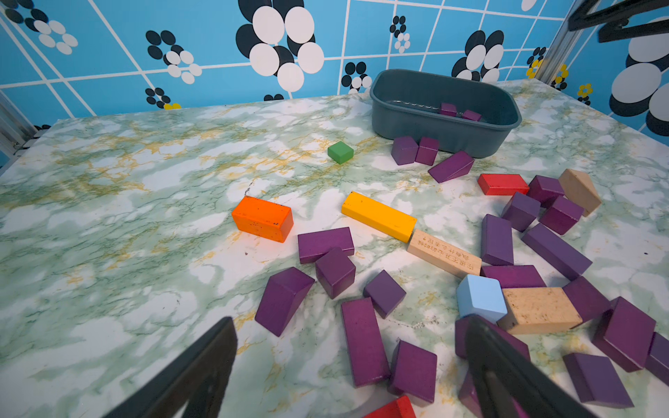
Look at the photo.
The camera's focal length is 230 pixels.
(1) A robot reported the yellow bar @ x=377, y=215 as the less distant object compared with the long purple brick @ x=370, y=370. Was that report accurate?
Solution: no
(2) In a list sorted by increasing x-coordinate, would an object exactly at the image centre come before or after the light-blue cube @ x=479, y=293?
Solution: before
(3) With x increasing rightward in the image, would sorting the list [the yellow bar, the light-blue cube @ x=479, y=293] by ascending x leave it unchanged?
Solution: yes
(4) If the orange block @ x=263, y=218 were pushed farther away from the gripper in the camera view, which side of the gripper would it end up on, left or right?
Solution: left
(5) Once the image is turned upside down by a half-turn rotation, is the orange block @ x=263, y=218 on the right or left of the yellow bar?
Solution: right
